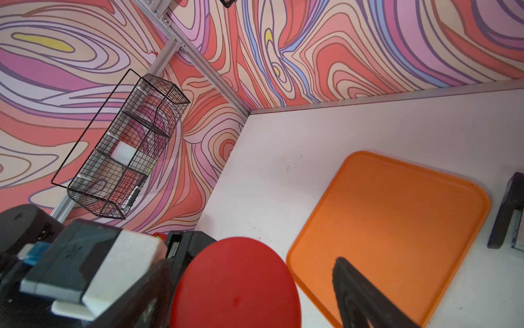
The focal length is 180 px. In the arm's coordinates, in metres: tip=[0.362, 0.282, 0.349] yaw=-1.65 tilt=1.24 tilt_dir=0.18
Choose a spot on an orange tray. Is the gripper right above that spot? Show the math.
Orange tray: pixel (382, 222)
Spot straight below the gripper: (254, 268)
Error right in the image ≈ 0.065 m
Error up in the image ≈ 0.124 m
Image right, in the arm's axes = (cos(yaw), sin(yaw)) = (cos(-1.65), sin(-1.65)) = (-0.079, -0.997)
Image up, in the arm's axes = (-sin(yaw), cos(yaw)) = (0.997, -0.079)
Move = error right × image right + error up × image up = 0.065 × (-0.079, -0.997) + 0.124 × (0.997, -0.079) = (0.118, -0.075) m
New position = tip + move = (0.362, 0.282) + (0.118, -0.075) = (0.480, 0.207) m
Length of the move = √(0.118² + (-0.075)²) = 0.140 m
Lined up (within 0.02 m)? 0.140 ≥ 0.02, so no
